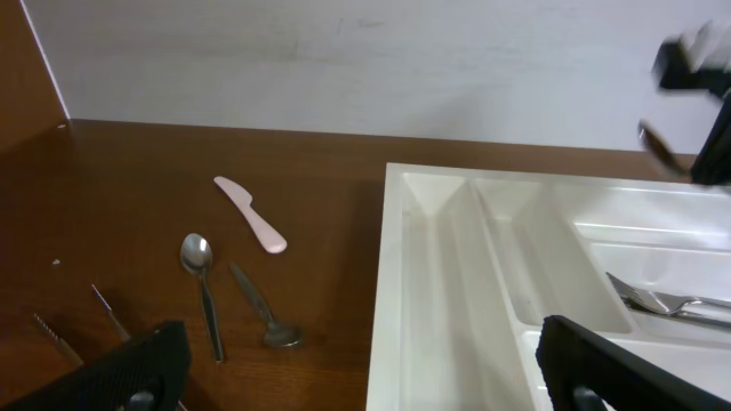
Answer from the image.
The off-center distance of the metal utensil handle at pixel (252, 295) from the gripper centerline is ten centimetres left.
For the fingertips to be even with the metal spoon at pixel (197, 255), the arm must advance twenty-two centimetres.
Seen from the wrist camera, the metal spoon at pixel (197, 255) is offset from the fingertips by sixteen centimetres left.
